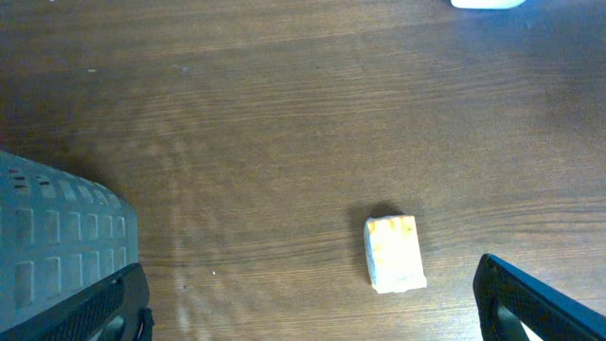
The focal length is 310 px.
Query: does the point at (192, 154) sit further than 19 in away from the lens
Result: No
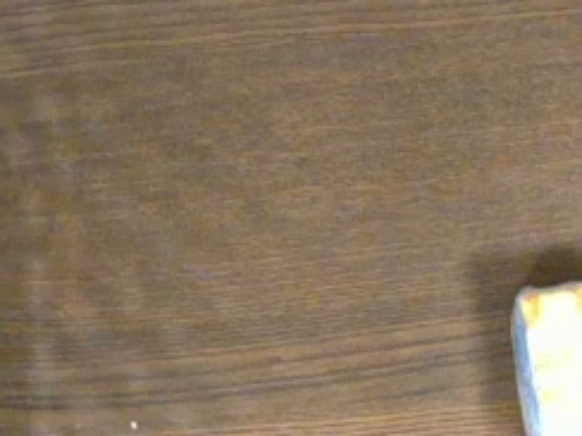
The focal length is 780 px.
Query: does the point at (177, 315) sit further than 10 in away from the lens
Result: Yes
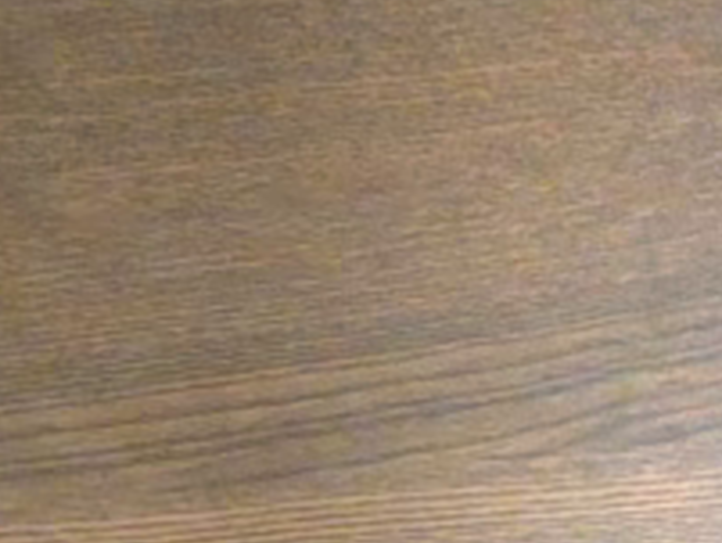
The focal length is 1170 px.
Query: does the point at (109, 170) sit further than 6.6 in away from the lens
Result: Yes
